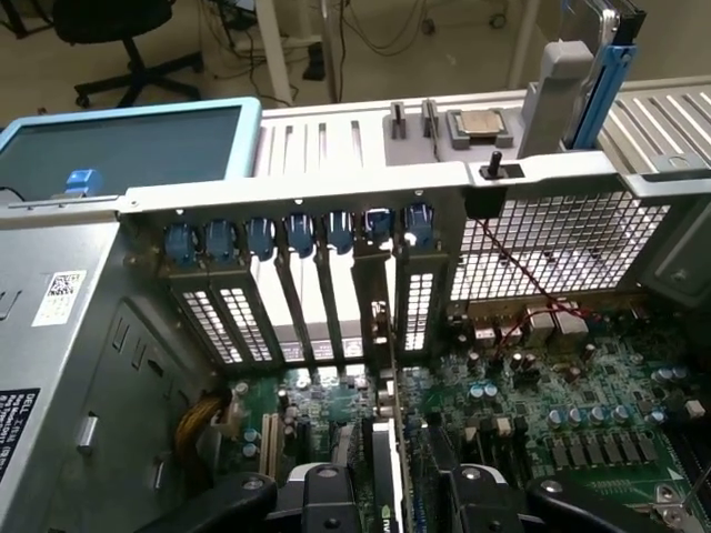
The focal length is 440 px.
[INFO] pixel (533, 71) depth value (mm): 2018
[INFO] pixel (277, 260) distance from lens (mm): 224
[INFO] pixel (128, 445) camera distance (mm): 190
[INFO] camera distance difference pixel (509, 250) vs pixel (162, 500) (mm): 39
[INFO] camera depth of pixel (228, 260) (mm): 222
